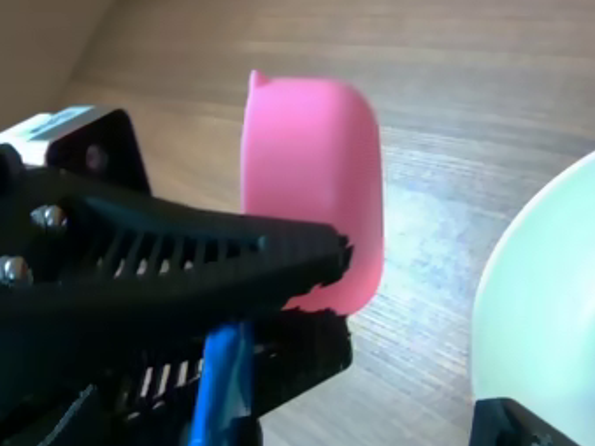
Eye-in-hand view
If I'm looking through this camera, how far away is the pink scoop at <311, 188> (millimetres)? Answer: 134 mm
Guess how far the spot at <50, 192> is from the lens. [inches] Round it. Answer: 5 in
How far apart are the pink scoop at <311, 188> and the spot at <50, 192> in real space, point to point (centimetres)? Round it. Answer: 6 cm
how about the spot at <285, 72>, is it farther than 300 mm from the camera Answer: Yes
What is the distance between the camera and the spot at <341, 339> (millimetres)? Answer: 134 mm
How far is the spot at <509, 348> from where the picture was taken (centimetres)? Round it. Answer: 23 cm
